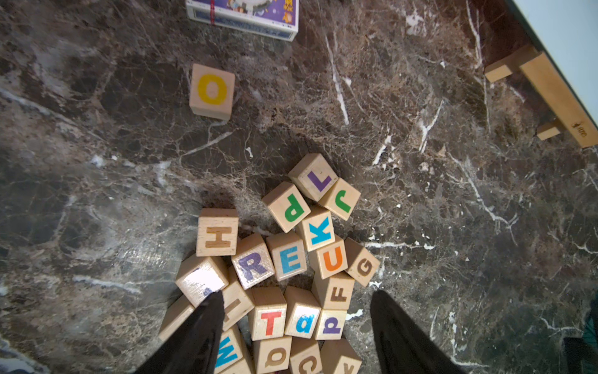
What's the horizontal offset of the letter block at (x=285, y=203) from the tool tip in this view? Answer in a sentence. Compared with the fingertips, the letter block at (x=285, y=203) sits off to the side by 7 mm to the left.
With respect to the gripper, is the brown letter at (x=219, y=243) located on the left or on the right? Tell me briefly. The brown letter at (x=219, y=243) lies to the gripper's left.
In the direction the gripper is pointing, how far off is the letter block at (x=285, y=203)? Answer in a sentence. The fingertips would draw level with the letter block at (x=285, y=203) after a forward move of 90 mm.
